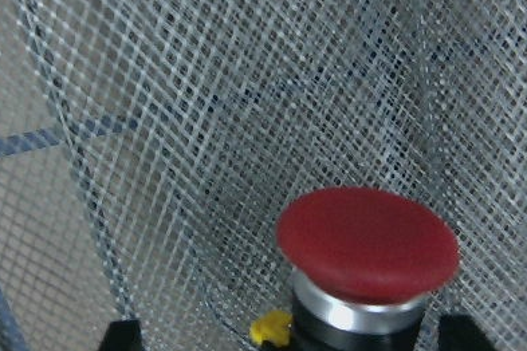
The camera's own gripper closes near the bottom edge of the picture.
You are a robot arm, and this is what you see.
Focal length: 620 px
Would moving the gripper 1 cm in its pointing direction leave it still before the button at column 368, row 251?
Yes.
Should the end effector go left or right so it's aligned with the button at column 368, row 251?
Right.
